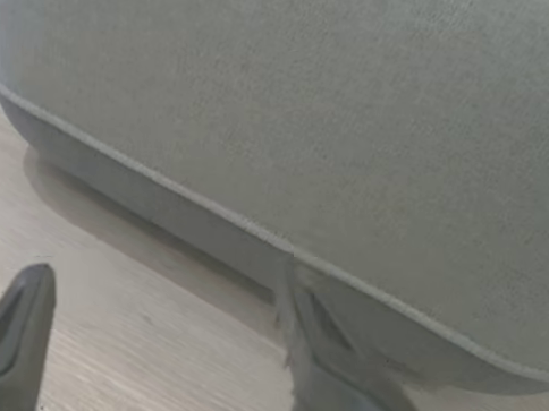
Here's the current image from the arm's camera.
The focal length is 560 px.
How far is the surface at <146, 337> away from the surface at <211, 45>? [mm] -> 258 mm
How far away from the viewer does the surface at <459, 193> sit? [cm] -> 37.5 cm
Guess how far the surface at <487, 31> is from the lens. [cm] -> 33.0 cm
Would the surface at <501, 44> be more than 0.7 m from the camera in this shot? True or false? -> false
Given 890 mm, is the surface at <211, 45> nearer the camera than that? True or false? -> true
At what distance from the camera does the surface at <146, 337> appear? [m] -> 0.479 m
